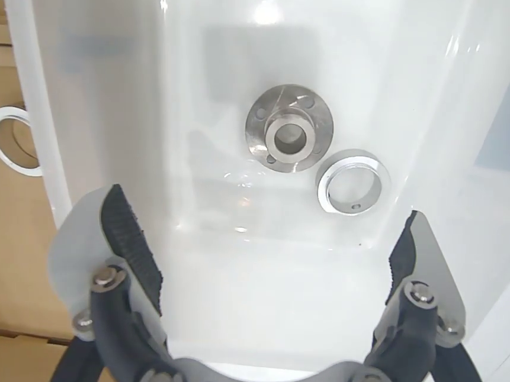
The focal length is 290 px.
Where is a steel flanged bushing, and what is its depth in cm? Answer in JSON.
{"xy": [289, 124], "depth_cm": 16.5}
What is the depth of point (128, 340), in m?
0.066
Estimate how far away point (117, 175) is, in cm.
14.6
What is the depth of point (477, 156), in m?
0.153
